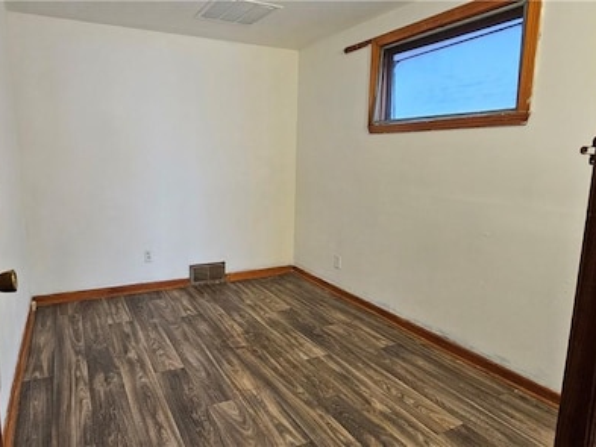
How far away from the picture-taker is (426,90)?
2849 millimetres

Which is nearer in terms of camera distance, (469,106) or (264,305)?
(469,106)

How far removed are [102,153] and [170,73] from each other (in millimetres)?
842

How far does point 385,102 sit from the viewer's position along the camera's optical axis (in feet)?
10.2

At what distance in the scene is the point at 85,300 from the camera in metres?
3.21

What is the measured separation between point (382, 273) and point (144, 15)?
8.08 ft

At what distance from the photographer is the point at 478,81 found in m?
2.52

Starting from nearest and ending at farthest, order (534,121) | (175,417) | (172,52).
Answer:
(175,417)
(534,121)
(172,52)

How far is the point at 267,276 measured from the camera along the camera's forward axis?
408 cm

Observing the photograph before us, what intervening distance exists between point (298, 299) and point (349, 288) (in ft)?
1.37

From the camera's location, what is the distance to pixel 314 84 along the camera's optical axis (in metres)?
3.71

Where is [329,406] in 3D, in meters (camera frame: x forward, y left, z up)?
(2.05, -0.14, -0.86)

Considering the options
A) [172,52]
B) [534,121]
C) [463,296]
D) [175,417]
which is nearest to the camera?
[175,417]

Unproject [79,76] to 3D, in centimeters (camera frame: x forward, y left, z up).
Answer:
(298, 161, 109)

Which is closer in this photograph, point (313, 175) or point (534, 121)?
point (534, 121)

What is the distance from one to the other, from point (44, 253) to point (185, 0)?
2.08 metres

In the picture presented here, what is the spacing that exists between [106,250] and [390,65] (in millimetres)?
2546

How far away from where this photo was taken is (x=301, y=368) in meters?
2.38

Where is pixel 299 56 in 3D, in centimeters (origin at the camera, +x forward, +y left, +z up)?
(387, 0, 149)

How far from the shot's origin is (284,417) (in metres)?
1.94

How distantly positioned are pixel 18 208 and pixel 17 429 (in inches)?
55.8

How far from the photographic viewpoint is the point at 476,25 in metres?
2.49
